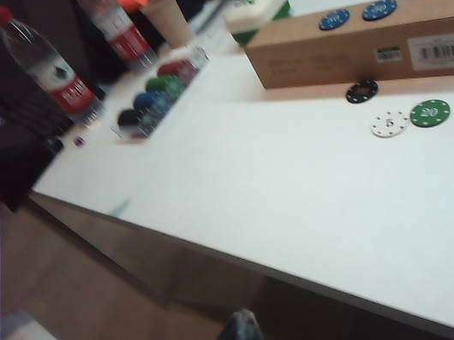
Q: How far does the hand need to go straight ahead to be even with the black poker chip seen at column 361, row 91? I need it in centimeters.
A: About 38.5 cm, forward only.
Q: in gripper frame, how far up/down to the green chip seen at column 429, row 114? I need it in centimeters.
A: It's 7.9 cm down.
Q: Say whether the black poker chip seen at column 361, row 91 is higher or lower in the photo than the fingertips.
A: The black poker chip seen at column 361, row 91 is higher in the photo.
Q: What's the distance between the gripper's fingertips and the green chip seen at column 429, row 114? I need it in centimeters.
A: Close to 35.0 cm.
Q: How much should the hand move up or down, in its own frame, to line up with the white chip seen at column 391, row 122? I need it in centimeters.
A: It's 9.3 cm down.
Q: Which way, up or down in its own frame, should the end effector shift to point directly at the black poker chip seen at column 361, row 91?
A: It's down in the gripper's frame.
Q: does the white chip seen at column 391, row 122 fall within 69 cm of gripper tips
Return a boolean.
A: true
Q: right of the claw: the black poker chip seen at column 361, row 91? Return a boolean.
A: true
